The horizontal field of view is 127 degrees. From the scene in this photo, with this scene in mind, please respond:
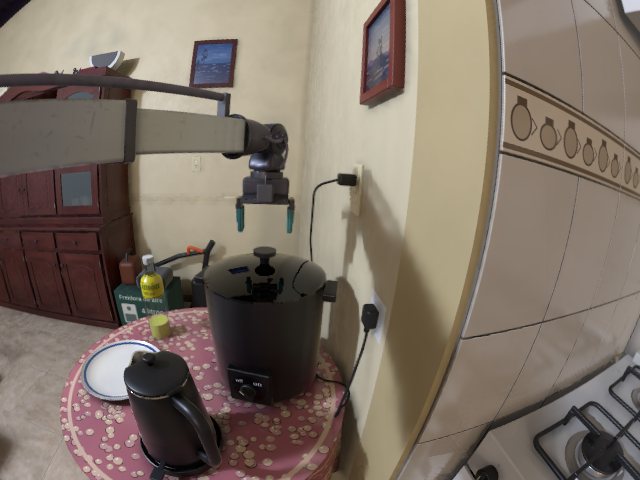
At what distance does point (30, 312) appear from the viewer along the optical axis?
159.9 centimetres

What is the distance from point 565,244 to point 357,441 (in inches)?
23.79

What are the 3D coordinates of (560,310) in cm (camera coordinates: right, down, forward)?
(34.2, 10.0, 30.2)

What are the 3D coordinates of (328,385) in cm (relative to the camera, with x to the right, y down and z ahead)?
(2.2, 37.9, 68.7)

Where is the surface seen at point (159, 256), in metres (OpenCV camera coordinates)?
(-1.370, 0.141, 2.201)

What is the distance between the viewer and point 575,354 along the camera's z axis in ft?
1.162

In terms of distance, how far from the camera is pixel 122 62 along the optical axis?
66.09 inches

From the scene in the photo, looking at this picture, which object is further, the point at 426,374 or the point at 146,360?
the point at 146,360

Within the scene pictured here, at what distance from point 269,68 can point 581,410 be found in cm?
243.9

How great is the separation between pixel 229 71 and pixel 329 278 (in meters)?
1.801

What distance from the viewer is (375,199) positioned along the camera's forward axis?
1.780ft

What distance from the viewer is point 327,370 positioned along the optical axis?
74.6 cm

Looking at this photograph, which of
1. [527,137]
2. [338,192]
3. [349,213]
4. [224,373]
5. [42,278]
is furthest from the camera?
[42,278]

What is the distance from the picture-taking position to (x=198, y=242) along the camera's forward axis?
2.220 meters

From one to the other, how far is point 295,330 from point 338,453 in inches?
18.69

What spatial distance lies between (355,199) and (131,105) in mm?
499

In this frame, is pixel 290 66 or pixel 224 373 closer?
pixel 224 373

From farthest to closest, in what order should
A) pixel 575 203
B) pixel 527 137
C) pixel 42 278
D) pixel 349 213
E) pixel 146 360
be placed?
pixel 42 278 > pixel 349 213 > pixel 146 360 > pixel 575 203 > pixel 527 137

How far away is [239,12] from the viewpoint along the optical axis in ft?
5.665

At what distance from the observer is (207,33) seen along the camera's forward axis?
5.722 ft

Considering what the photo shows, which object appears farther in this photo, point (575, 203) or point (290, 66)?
point (290, 66)

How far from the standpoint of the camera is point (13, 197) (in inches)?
55.33

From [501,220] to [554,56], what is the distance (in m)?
0.209
